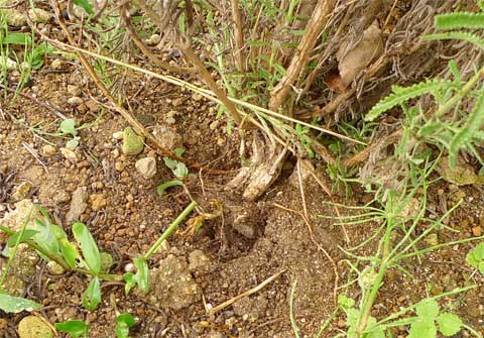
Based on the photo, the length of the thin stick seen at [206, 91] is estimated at 37 centimetres.
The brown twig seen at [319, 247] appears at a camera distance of 107 centimetres.
